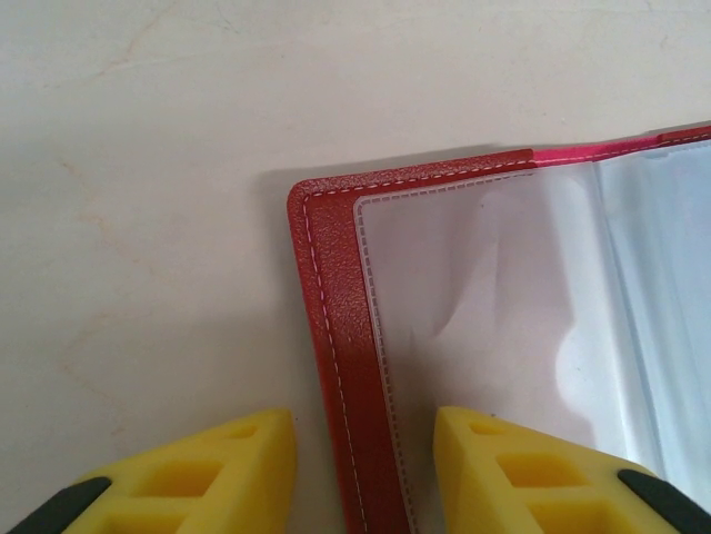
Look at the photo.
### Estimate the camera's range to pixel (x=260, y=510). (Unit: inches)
3 in.

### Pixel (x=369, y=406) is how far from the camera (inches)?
4 in.

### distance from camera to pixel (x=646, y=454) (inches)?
4 in.

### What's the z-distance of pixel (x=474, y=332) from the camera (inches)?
4 in.

